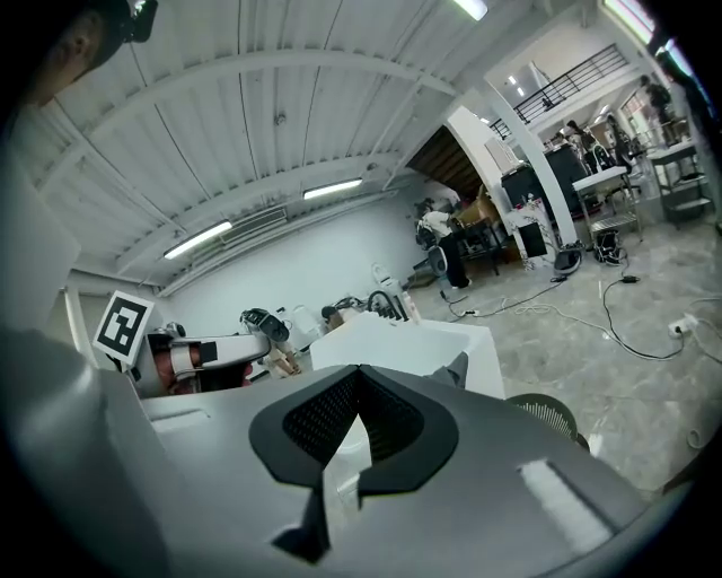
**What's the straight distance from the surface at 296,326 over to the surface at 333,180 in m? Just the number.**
2.98

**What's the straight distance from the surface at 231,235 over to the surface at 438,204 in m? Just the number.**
4.05

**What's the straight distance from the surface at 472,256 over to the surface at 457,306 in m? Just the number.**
1.07

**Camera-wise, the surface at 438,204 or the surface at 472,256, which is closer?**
surface at 472,256

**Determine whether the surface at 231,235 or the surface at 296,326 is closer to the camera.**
surface at 231,235

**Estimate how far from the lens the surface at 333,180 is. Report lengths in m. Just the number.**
2.96

